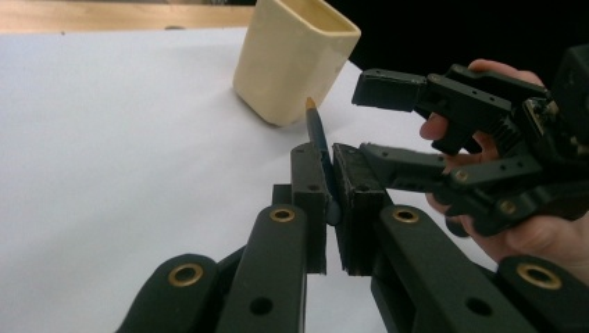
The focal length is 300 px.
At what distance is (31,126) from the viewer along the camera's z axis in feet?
0.682

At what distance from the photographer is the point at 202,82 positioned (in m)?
0.320

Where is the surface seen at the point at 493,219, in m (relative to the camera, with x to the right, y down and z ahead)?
(0.093, 0.025, 0.139)

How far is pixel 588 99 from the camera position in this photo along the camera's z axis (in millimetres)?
147

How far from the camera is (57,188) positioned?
0.188m

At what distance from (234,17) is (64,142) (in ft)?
1.254

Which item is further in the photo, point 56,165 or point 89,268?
point 56,165

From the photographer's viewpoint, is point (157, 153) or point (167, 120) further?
point (167, 120)

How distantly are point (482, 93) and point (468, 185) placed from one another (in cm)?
7.1

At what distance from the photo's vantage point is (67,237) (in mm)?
172

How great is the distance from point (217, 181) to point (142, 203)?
0.058m

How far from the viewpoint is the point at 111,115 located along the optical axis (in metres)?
0.243

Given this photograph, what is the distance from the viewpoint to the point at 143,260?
18.0 cm

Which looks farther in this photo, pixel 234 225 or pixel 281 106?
pixel 281 106

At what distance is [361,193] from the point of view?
7.9cm

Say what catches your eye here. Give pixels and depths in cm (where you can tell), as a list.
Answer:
- pen (318, 136)
- cream square cup (292, 58): 26.1 cm

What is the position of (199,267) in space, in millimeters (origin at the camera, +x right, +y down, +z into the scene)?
(-19, 21, 61)

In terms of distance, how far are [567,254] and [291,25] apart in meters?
0.236
